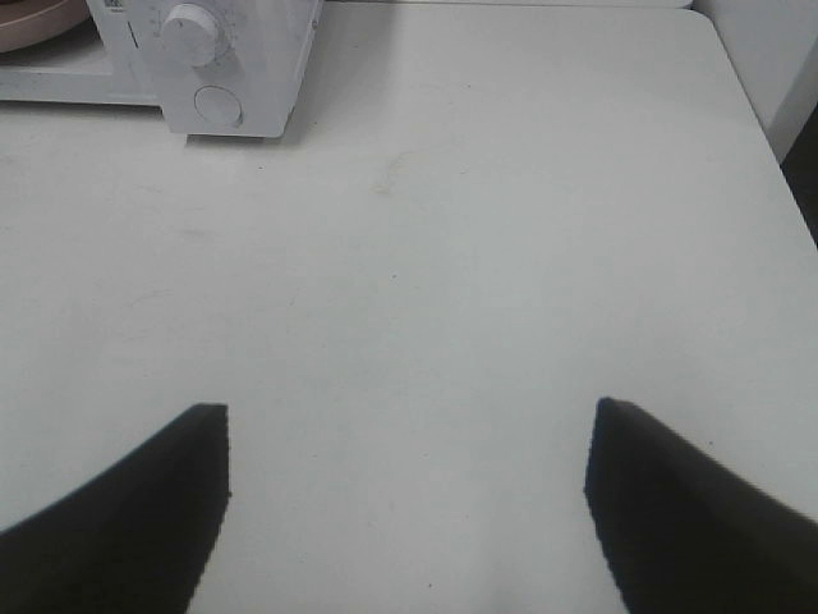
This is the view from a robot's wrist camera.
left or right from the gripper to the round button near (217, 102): Left
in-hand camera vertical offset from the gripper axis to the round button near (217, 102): 25 millimeters up
